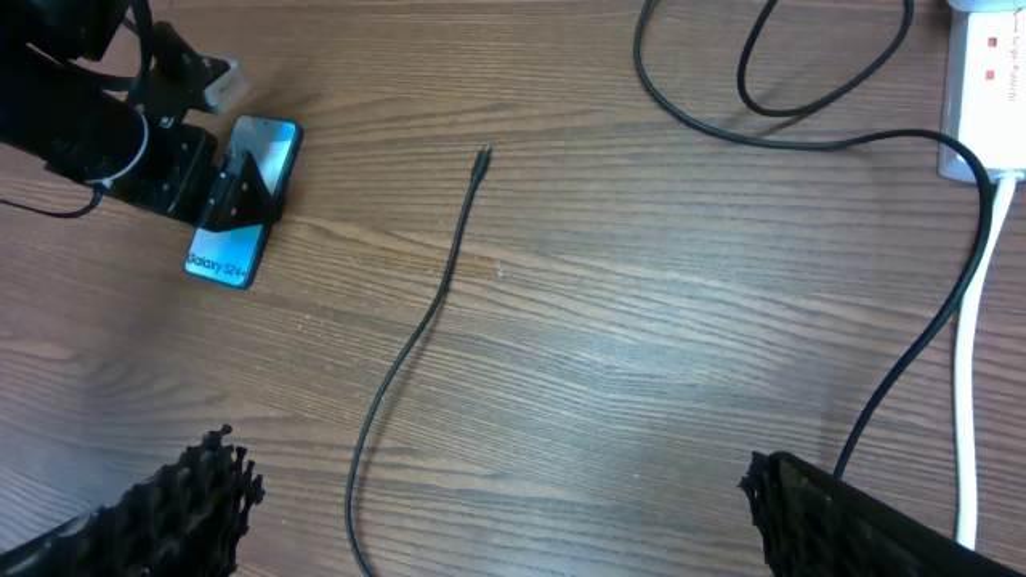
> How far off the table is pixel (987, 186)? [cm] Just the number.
1.6
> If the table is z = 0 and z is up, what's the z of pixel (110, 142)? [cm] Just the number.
15.1
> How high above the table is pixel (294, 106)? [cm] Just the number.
0.0
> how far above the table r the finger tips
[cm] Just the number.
28.0
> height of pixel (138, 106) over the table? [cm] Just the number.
13.6
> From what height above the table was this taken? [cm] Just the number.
37.6
